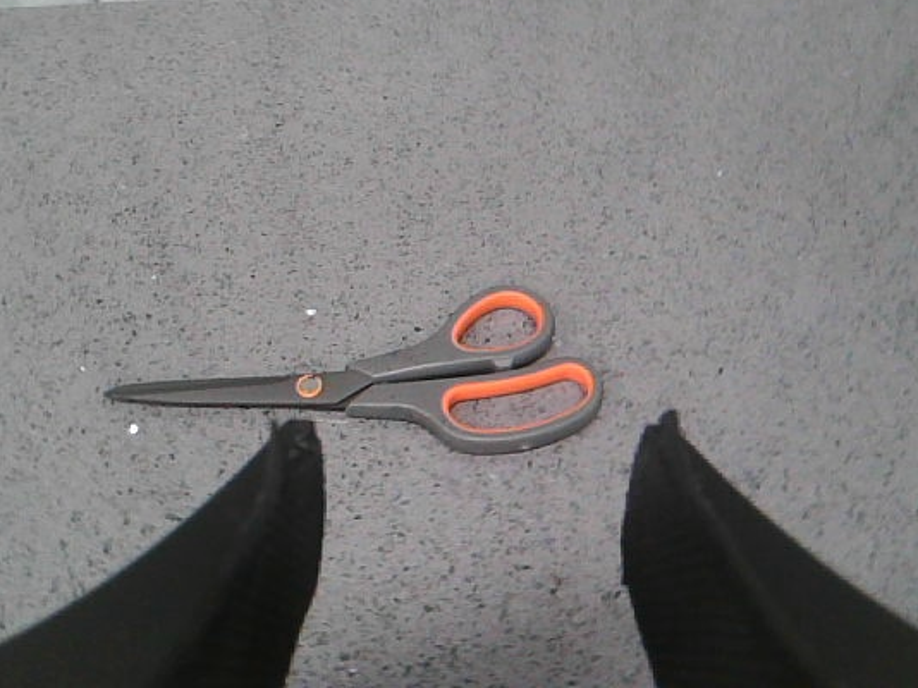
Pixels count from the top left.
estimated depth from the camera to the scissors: 350 millimeters
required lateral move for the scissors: left
